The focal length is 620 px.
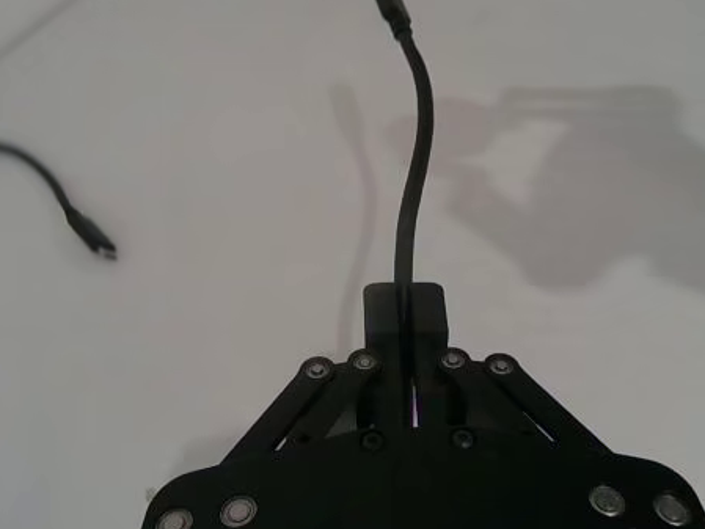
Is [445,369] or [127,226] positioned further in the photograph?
[127,226]

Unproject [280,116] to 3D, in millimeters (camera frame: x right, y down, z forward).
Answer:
(-38, -77, 326)

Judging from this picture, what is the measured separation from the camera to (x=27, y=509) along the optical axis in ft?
0.772

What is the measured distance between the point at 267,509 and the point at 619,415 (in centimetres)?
16.5

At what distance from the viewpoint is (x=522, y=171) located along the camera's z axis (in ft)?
0.933

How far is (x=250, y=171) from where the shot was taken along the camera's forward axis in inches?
12.14

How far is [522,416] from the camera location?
130 mm

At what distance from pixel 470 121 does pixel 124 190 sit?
0.578ft

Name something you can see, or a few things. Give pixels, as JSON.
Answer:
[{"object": "cable", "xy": [420, 120]}]

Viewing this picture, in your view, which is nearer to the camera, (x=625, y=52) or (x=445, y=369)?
(x=445, y=369)

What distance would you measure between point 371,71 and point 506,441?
0.862 ft

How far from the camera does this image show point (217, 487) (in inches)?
4.08

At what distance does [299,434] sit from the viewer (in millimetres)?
128

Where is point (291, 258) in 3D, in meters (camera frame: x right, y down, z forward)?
(-0.027, -0.003, 0.278)

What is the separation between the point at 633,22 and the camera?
32.8 cm

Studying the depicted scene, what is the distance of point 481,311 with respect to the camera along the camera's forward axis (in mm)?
250

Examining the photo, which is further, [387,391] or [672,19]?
[672,19]

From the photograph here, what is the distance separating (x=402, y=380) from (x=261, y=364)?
116mm
